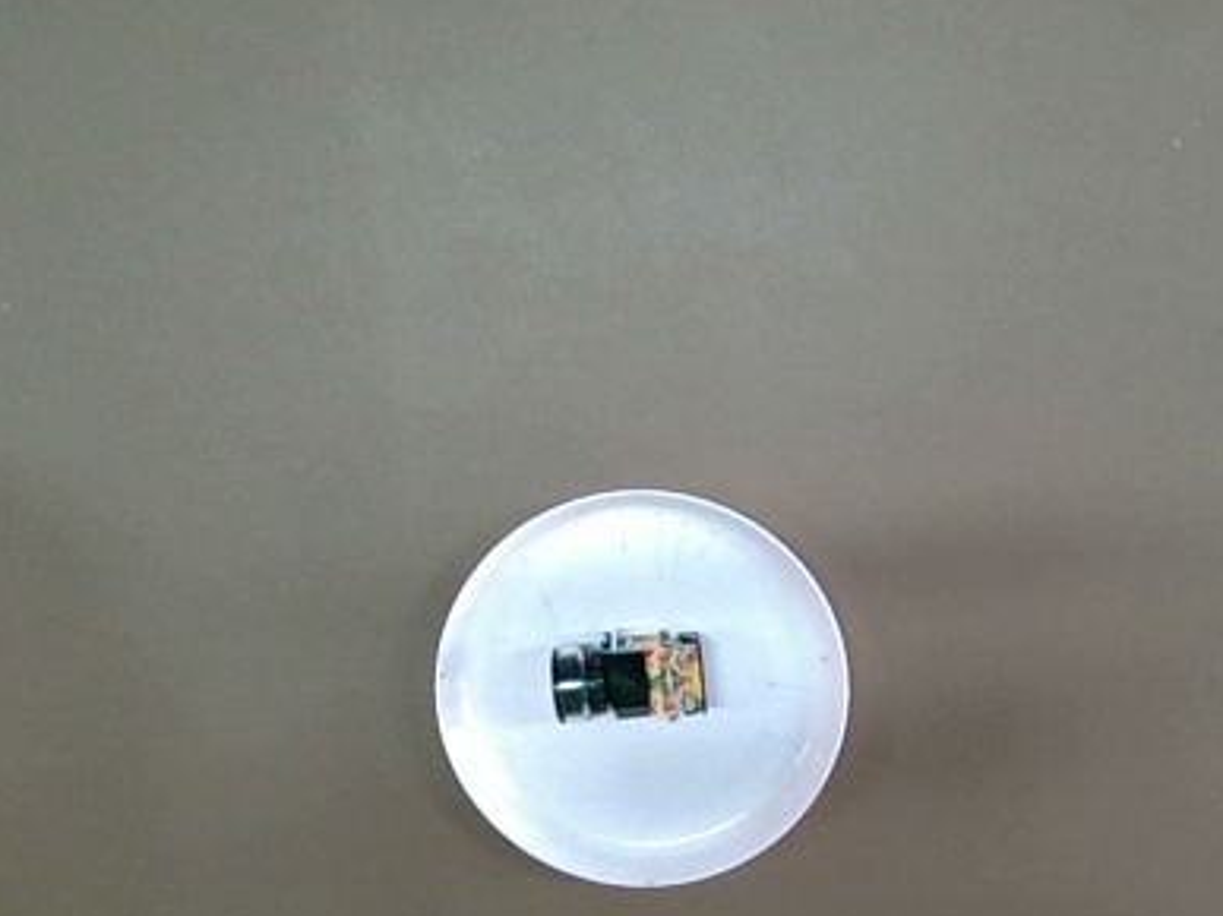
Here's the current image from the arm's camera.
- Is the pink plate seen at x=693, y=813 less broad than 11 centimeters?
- No
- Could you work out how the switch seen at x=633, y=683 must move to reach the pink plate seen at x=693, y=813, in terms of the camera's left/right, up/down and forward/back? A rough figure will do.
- 2 centimeters to the right; 6 centimeters down; 5 centimeters forward
